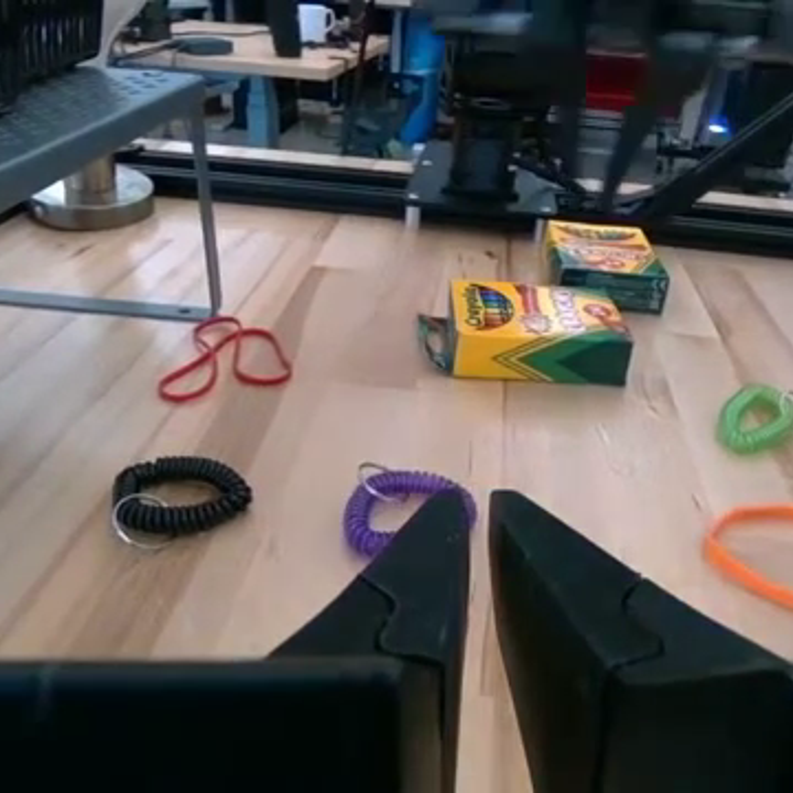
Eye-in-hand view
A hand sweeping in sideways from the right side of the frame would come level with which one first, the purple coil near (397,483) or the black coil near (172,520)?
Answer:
the purple coil
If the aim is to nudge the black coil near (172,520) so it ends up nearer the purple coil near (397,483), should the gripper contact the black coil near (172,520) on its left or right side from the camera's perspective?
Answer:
left
